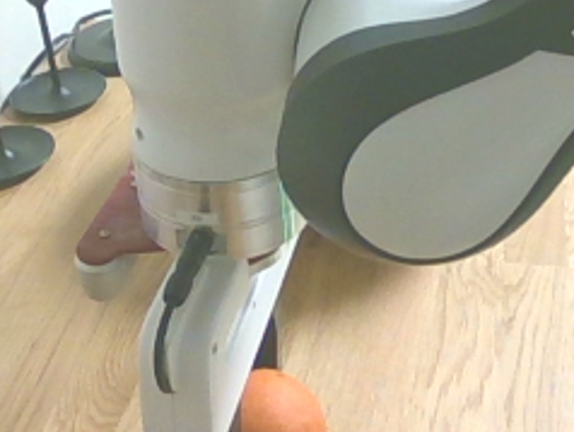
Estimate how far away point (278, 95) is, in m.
0.418
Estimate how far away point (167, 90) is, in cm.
40.5
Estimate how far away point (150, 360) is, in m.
0.418
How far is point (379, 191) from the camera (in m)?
0.323
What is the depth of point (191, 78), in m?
0.399
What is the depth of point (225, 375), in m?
0.441
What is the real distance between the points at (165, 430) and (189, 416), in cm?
1.6
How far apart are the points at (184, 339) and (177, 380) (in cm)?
1.9
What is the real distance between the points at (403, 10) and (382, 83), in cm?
3.9
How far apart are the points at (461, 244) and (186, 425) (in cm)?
16.7
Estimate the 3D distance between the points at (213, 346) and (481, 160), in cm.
16.4
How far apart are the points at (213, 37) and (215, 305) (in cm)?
12.3
